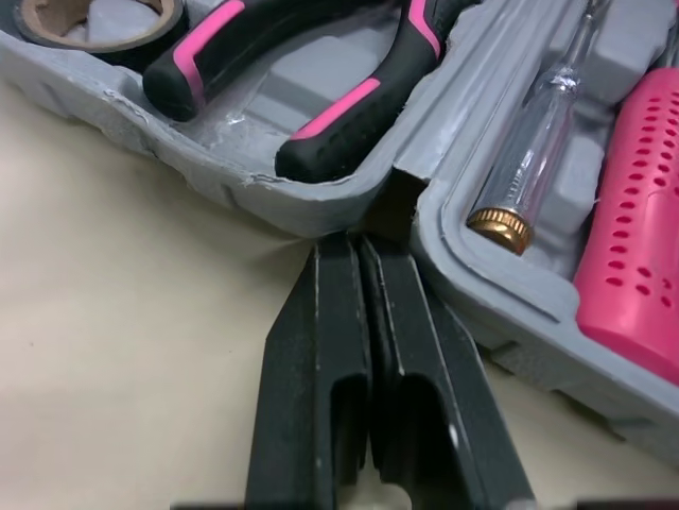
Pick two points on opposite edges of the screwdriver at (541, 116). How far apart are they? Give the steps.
Physical size ≈ 1.4 cm
Opposite edges: (523, 108), (570, 130)
Size in pixels = √((570 - 523)² + (130 - 108)²) = 52 px
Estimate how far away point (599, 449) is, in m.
0.084
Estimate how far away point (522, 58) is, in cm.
10.8
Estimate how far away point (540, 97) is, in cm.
11.2
